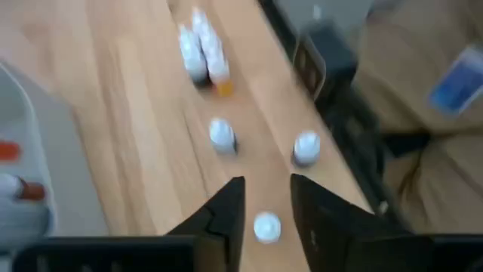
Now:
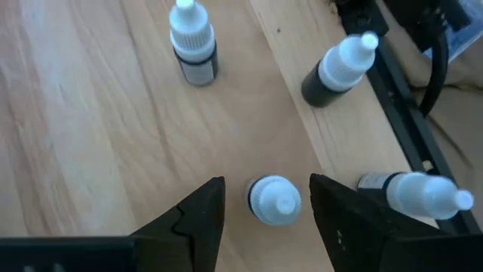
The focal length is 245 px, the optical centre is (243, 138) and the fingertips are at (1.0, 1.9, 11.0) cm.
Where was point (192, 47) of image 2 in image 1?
[220, 141]
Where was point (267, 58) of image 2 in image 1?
[269, 140]
